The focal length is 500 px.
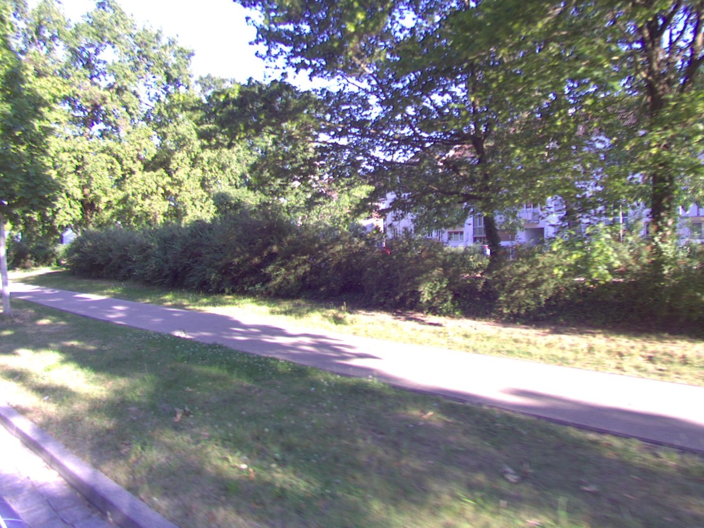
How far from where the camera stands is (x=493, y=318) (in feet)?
26.2

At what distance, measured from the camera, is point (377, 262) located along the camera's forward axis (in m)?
10.8

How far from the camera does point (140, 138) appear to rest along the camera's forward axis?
1155 inches

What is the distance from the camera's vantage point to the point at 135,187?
2786 centimetres

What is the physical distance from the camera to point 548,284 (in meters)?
8.25

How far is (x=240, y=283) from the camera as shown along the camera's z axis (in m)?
14.5

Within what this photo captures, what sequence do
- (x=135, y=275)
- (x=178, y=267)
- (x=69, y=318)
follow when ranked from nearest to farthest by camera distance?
1. (x=69, y=318)
2. (x=178, y=267)
3. (x=135, y=275)

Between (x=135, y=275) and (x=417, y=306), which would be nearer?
(x=417, y=306)

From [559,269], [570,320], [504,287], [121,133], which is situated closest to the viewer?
[570,320]

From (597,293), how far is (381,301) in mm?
4171

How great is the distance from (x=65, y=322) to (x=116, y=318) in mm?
904

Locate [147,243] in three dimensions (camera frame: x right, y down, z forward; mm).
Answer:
(-6649, -652, 16934)

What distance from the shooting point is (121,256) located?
21.2 m

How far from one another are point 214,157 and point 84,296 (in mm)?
20376

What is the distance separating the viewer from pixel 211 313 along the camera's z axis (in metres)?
9.83

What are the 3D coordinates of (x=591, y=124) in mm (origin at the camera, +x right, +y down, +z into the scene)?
(5997, -3399, 12105)

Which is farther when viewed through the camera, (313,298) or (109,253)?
(109,253)

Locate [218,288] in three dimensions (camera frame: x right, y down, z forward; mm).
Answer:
(-3766, 675, 14639)

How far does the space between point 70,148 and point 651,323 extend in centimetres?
3121

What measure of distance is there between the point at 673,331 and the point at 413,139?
23.3ft

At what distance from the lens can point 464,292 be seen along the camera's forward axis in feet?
31.2

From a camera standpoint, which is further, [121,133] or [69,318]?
[121,133]

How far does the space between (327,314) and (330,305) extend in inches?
39.4
